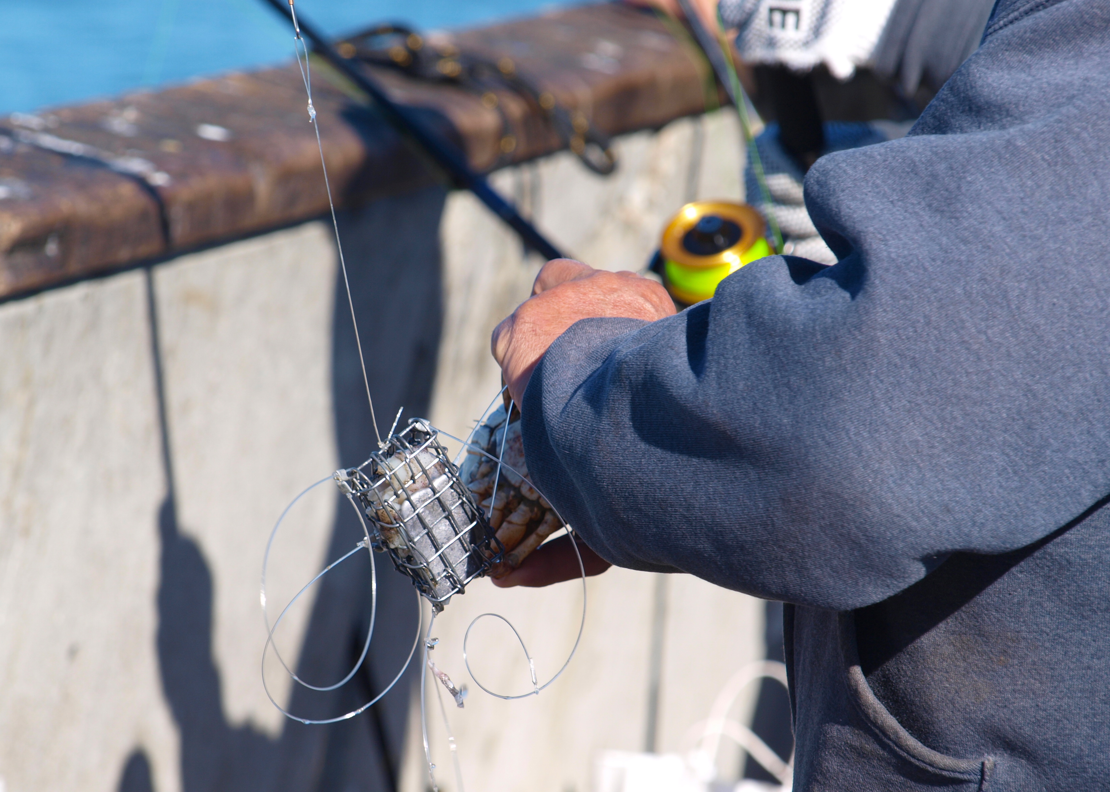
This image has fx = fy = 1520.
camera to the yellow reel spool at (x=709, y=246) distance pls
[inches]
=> 34.5in
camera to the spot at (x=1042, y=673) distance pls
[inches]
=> 22.3in
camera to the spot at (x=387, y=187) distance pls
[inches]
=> 43.4in
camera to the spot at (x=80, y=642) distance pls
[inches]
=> 38.6in
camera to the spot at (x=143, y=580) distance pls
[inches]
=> 40.0in
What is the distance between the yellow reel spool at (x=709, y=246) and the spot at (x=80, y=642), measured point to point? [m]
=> 0.475m
